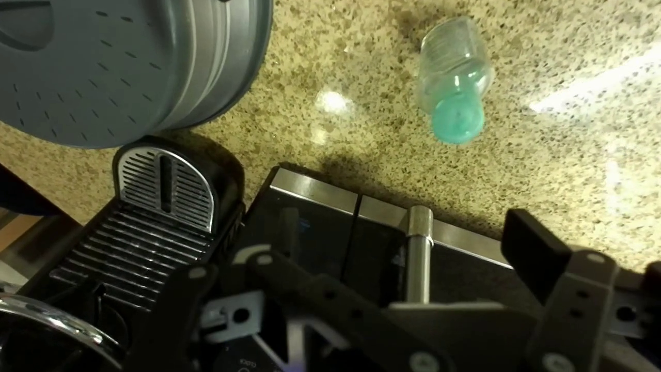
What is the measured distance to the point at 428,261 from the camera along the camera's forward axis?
0.244 metres

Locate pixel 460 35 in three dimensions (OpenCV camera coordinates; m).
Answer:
(0.071, -0.084, 0.210)

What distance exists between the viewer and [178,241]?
0.336 metres

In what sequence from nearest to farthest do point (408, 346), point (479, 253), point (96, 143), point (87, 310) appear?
point (408, 346) → point (87, 310) → point (96, 143) → point (479, 253)

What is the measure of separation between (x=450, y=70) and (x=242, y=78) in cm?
16.8

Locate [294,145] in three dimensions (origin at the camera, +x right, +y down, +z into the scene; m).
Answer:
(-0.034, -0.037, 0.335)

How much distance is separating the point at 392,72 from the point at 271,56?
9.2 cm

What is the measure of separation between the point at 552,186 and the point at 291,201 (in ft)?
0.691

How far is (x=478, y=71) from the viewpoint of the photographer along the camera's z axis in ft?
0.589

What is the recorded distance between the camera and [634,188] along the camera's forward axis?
0.293m

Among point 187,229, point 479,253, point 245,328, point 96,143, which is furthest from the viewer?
point 187,229

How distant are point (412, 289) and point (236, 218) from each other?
0.206 m

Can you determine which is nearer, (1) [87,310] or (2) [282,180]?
(1) [87,310]

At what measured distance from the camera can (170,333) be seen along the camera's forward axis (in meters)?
0.085

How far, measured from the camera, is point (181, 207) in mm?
332

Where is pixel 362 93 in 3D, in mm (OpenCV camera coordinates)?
(23, -72, 291)

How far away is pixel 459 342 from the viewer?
0.278 feet

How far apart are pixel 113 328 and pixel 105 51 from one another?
18.7 centimetres

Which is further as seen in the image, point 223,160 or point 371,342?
point 223,160

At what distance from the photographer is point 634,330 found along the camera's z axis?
0.114m

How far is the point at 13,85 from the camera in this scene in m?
0.251

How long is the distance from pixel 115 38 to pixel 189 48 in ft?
0.130

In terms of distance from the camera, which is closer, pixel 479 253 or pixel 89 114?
pixel 89 114
